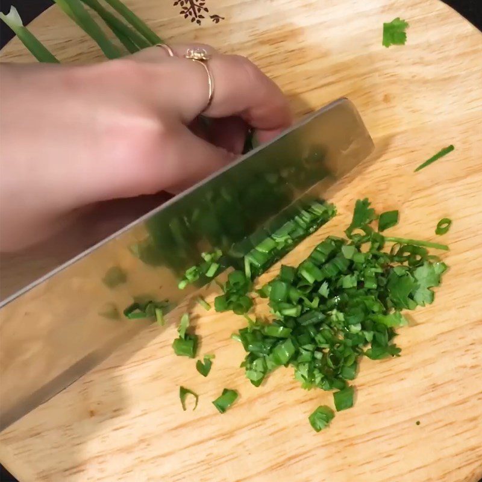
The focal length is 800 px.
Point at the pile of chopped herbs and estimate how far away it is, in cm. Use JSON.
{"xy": [341, 308], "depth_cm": 31.0}
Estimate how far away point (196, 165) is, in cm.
28.6
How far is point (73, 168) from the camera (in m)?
0.257
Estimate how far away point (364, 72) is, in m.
0.335
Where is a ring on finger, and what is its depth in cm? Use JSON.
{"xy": [203, 61], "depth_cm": 29.4}
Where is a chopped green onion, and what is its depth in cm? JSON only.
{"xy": [417, 243], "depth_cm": 31.3}
